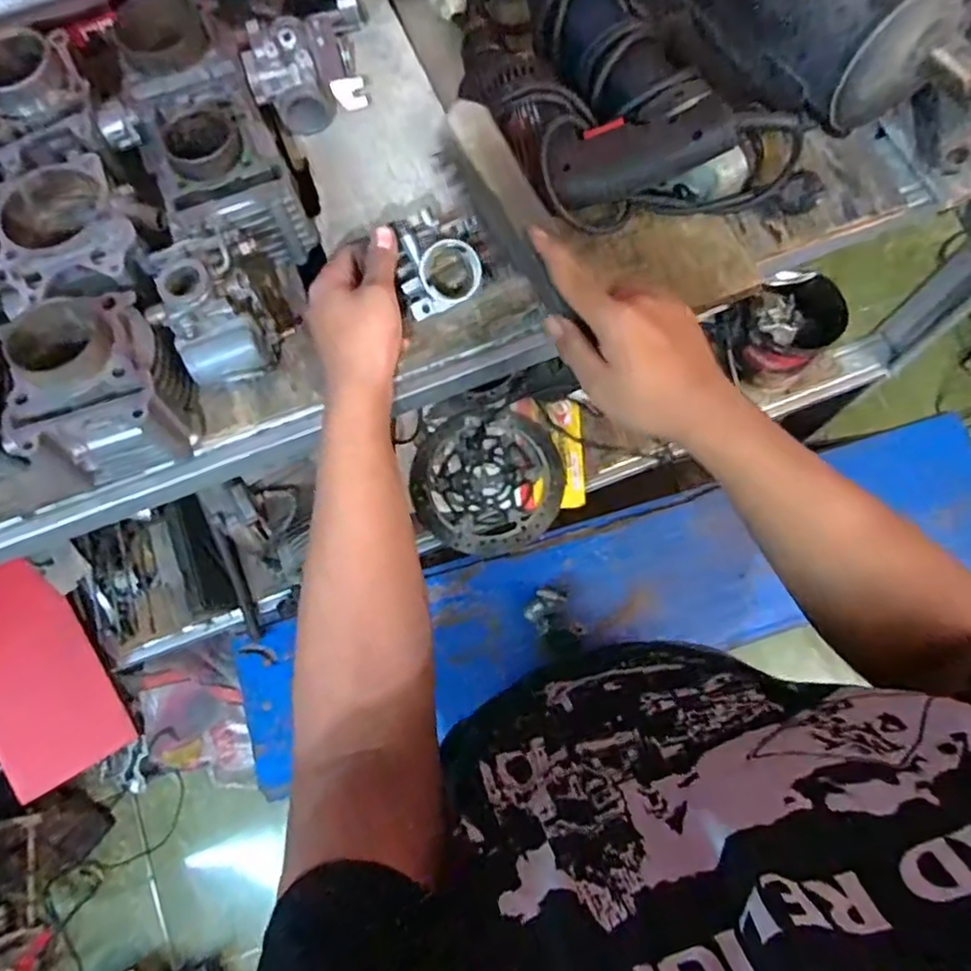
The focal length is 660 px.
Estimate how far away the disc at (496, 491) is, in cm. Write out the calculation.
Edges: (409, 481), (565, 481)
Physical size ≈ 26.3 cm
Size in the image = 565 − 409 = 156 px
Distance from the camera = focal length × physical size ÷ size in the image = 660 × 26.3 ÷ 156 = 111.3 cm
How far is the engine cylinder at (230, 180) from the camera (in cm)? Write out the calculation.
Edges: (236, 94), (302, 265)
Physical size ≈ 15.3 cm
Size in the image = √((302 − 236)² + (265 − 94)²) = 183 px
Distance from the camera = focal length × physical size ÷ size in the image = 660 × 15.3 ÷ 183 = 55.2 cm
